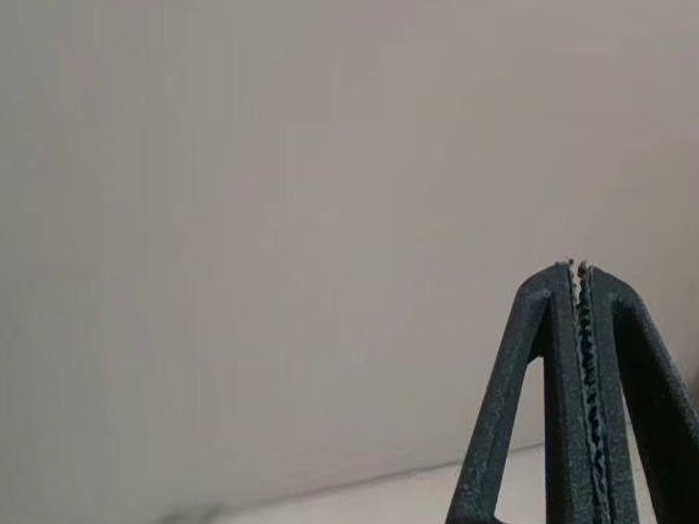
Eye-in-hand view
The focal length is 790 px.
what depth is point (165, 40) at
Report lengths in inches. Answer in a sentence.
Point (165, 40) appears at a camera distance of 19.2 inches.
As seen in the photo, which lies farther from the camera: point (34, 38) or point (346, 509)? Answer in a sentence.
Of point (34, 38) and point (346, 509), the one farther from the camera is point (346, 509).
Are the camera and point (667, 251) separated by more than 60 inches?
No.
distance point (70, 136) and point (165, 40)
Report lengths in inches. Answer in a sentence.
The direct distance between point (70, 136) and point (165, 40) works out to 3.5 inches.
